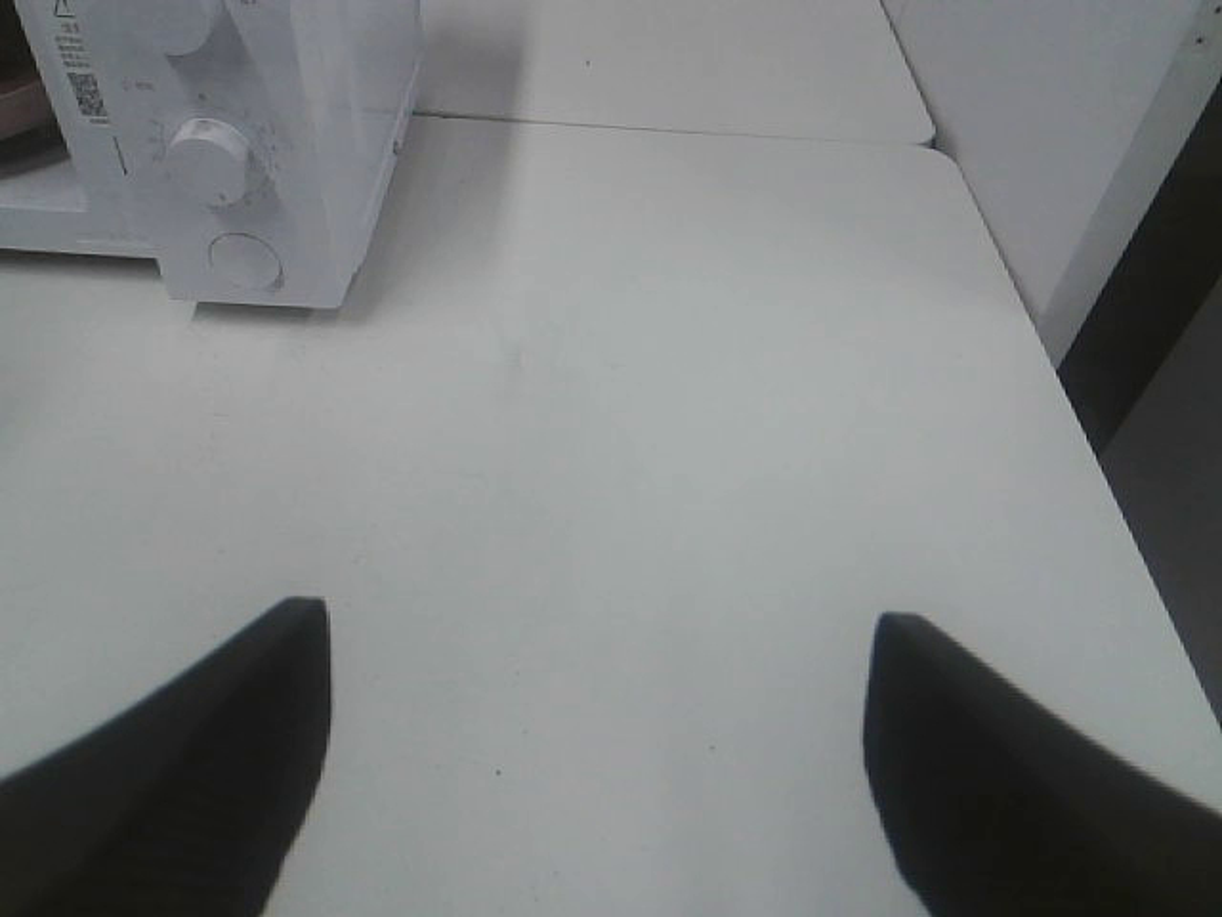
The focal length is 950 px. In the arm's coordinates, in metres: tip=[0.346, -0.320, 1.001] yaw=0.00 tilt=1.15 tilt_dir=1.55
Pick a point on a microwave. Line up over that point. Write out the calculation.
Microwave: at (249, 134)
Spot straight below the gripper: below the image
Offset right in the image ≈ -0.153 m
Offset up in the image ≈ 0.341 m
Image right, in the arm's axes = (cos(yaw), sin(yaw)) = (cos(0.00), sin(0.00)) = (1.000, 0.000)
Image up, in the arm's axes = (-sin(yaw), cos(yaw)) = (0.000, 1.000)
Move = offset right · image right + offset up · image up = -0.153 · (1.000, 0.000) + 0.341 · (0.000, 1.000) = (-0.153, 0.341) m
New position = tip + move = (0.346, -0.320) + (-0.153, 0.341) = (0.193, 0.021) m
Distance to move = √((-0.153)² + 0.341²) = 0.374 m
Already lined up (within 0.02 m)? 0.374 ≥ 0.02, so no
